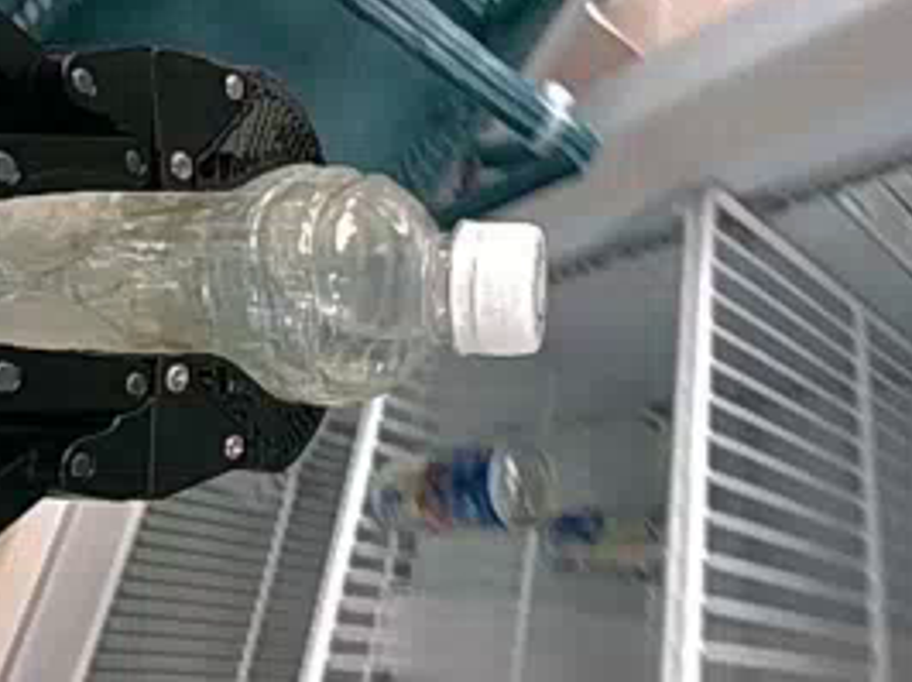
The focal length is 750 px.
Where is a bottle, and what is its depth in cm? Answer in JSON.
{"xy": [481, 488], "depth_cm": 43.5}
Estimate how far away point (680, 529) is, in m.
0.296
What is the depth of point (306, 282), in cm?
13.1
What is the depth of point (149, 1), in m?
0.349
